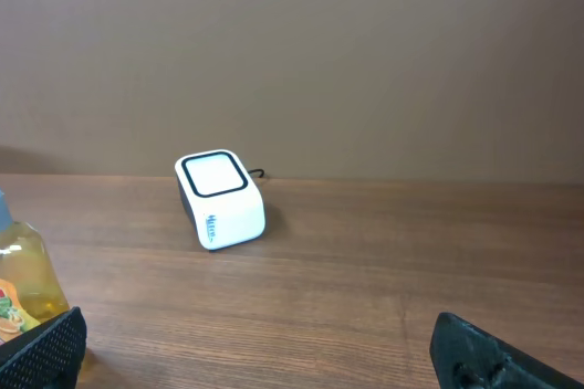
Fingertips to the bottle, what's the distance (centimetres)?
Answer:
22.8 centimeters
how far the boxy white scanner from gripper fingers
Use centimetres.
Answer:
35.1 centimeters
